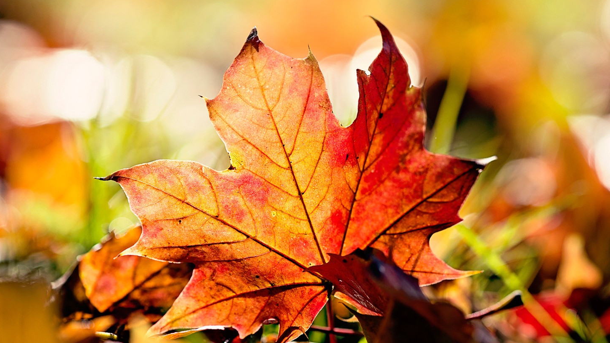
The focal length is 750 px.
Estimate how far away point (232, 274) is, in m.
0.219
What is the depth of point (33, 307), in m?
0.230
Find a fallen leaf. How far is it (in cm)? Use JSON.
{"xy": [295, 194], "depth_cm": 22.0}
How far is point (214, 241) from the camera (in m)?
0.218
